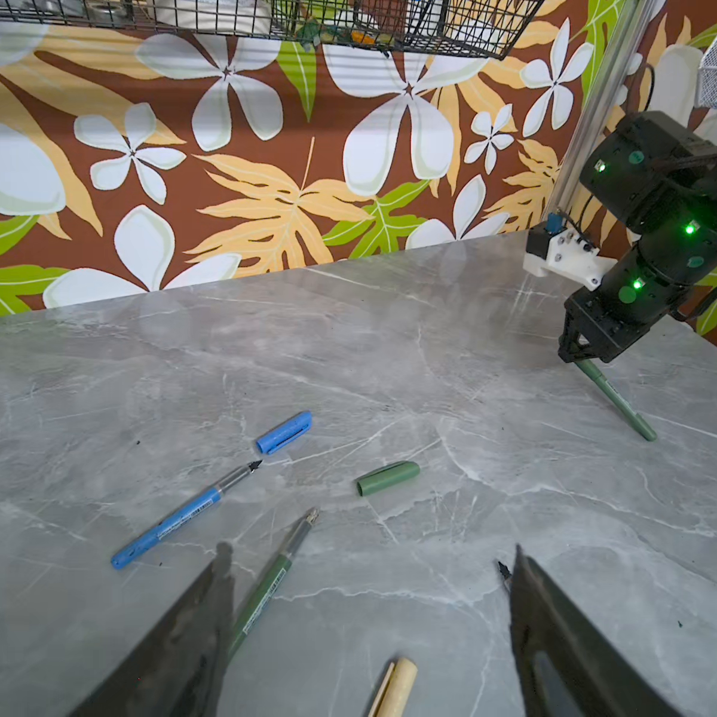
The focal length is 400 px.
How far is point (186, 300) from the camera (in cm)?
51.0
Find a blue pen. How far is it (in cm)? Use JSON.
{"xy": [186, 518], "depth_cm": 31.1}
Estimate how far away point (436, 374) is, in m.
0.468
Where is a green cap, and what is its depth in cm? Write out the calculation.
Location: (389, 479)
Edge pixels: (356, 488), (418, 464)
Apparent span = √((418 - 356)² + (488 - 464)²) = 66 px
True span ≈ 6.0 cm
Distance from the camera = focal length × true span / apparent span = 400 × 6.0 / 66 = 36.4 cm
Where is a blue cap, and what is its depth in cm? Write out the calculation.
Location: (285, 431)
Edge pixels: (257, 451), (311, 416)
Apparent span = √((311 - 257)² + (451 - 416)²) = 64 px
True span ≈ 5.7 cm
Distance from the camera = focal length × true span / apparent span = 400 × 5.7 / 64 = 35.6 cm
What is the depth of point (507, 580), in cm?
30.8
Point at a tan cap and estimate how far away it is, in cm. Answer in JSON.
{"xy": [398, 682], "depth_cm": 25.1}
